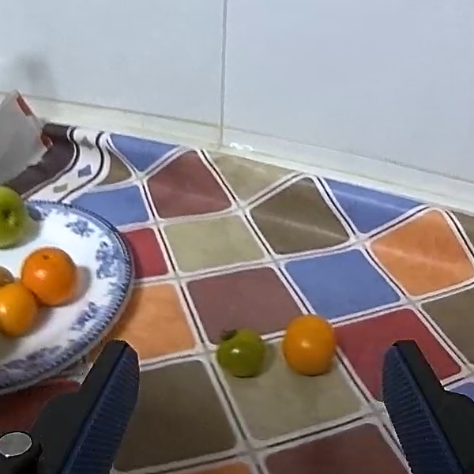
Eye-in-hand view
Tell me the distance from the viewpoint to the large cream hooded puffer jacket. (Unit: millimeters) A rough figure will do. not in this picture
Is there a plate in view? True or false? true
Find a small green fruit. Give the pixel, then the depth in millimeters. (240, 351), 272 mm
